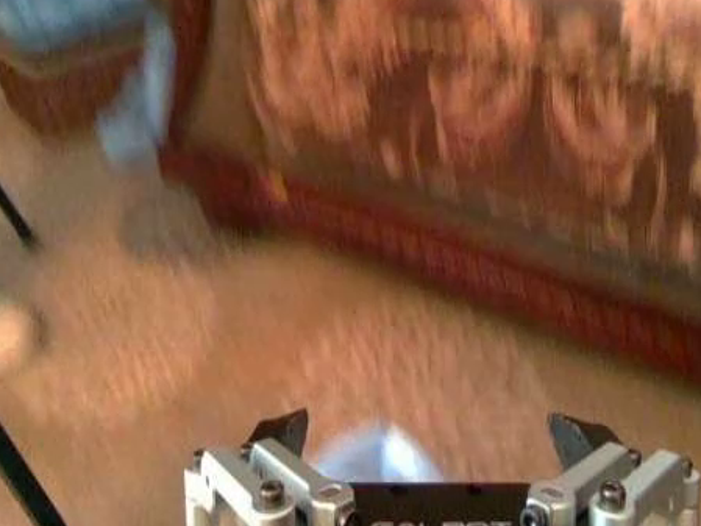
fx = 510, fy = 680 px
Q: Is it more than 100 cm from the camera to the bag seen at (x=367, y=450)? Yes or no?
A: no
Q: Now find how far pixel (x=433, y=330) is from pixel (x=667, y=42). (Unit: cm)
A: approx. 51.4 cm
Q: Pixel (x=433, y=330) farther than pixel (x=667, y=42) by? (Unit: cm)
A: approx. 37.6 cm
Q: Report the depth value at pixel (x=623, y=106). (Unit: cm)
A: approx. 56.5 cm
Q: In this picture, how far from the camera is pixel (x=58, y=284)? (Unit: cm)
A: approx. 106.4 cm
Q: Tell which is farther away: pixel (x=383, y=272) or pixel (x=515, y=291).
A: pixel (x=383, y=272)
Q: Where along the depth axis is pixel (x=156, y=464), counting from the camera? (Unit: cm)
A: approx. 78.6 cm
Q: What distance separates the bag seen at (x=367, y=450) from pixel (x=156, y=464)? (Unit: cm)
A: approx. 45.7 cm
